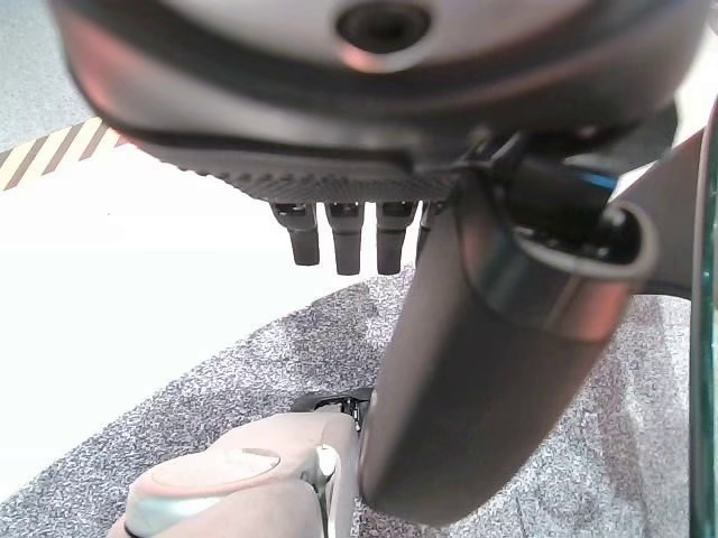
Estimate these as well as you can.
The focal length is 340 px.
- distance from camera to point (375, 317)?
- 48.8cm
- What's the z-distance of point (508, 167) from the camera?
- 5.5cm
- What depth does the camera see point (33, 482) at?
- 39.0cm
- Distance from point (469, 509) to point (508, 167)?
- 6.7cm
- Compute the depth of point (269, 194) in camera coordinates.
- 8.7cm
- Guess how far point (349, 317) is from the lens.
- 48.3cm
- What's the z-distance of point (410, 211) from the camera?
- 14.4cm
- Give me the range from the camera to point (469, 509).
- 7.0cm
